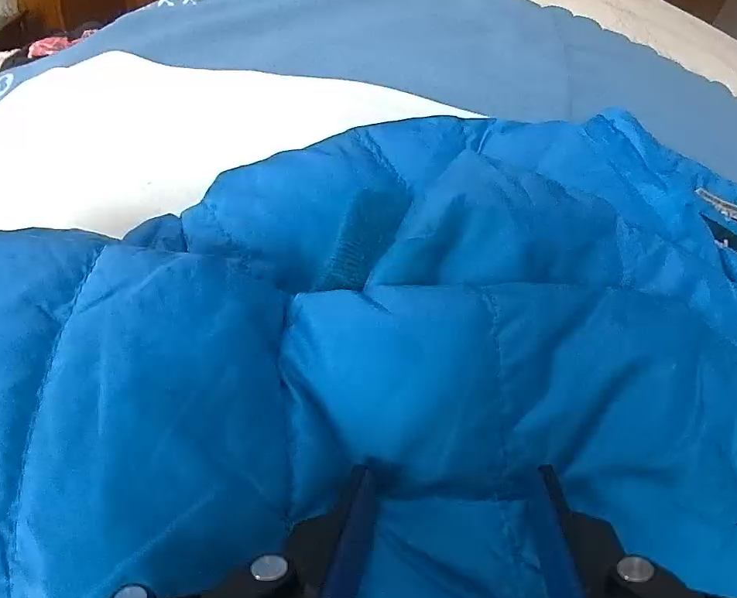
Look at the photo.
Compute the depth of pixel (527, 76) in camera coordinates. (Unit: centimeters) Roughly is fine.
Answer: 29 centimeters
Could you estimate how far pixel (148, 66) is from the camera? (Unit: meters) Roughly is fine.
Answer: 0.28 meters
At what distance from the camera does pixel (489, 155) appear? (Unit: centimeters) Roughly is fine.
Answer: 17 centimeters
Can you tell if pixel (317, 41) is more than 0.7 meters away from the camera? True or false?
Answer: False
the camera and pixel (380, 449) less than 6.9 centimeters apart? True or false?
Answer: False
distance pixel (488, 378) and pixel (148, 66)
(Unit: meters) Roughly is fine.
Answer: 0.30 meters
